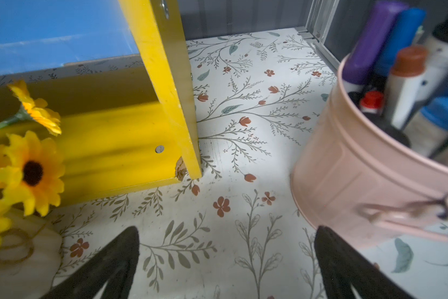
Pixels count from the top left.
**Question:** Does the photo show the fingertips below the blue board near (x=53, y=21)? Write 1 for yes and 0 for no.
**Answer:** 1.

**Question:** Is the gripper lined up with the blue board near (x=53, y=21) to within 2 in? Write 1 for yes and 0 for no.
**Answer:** 0

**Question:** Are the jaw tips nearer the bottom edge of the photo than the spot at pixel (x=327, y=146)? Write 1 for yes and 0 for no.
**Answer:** 1.

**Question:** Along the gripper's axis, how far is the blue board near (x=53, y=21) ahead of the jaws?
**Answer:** 0.033 m.

